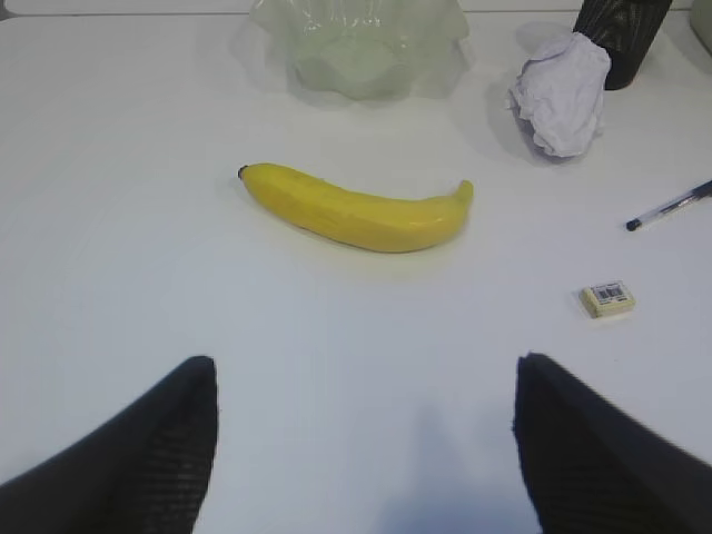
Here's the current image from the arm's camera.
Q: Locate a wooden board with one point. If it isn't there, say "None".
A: None
